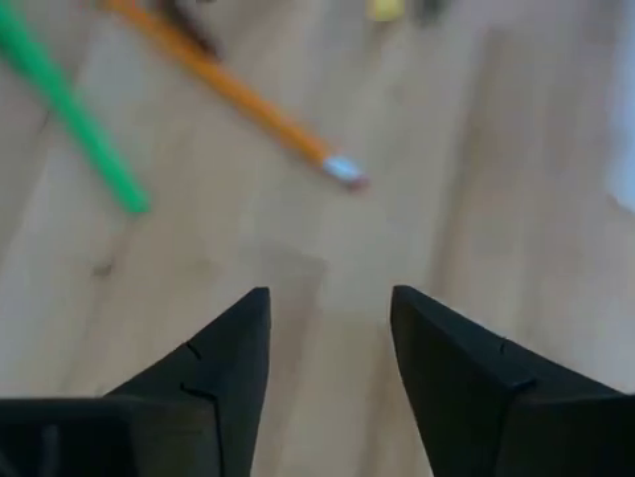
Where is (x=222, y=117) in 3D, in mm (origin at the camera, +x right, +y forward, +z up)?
(-43, 195, 55)

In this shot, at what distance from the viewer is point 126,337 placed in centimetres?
17.6

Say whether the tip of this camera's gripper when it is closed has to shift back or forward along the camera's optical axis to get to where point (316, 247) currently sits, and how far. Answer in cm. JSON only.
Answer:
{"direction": "forward", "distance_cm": 7.9}

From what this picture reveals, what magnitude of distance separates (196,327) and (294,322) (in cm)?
4.1

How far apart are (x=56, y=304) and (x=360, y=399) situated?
13.4cm

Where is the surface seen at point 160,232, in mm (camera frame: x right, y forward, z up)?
(-68, 184, 3)

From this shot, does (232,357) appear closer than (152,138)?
Yes

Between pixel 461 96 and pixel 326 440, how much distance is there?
0.545 feet

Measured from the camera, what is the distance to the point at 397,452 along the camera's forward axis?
0.581ft

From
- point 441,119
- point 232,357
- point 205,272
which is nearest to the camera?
point 232,357

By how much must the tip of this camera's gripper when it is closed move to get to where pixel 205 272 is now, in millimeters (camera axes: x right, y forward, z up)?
(-54, 74, 4)

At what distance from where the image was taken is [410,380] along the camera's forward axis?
95mm

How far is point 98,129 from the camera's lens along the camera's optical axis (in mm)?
190

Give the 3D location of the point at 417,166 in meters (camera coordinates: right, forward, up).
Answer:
(0.045, 0.199, 0.033)

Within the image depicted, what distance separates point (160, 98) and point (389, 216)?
0.117 m

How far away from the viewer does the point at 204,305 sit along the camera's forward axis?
7.12 inches

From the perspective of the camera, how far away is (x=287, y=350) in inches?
7.11

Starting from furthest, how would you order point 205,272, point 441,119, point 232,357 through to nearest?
point 441,119 → point 205,272 → point 232,357

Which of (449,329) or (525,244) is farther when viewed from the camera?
(525,244)

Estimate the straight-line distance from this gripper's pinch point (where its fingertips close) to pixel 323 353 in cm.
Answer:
7.8

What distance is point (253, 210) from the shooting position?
0.189m

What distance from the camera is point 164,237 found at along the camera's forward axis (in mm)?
184

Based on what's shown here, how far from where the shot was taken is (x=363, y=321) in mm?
185

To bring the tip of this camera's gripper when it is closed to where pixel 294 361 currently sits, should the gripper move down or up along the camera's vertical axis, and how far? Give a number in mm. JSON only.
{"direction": "down", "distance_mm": 33}

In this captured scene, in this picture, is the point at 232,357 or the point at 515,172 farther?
the point at 515,172

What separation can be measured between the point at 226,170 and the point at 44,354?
0.109m

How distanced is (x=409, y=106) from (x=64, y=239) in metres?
0.166
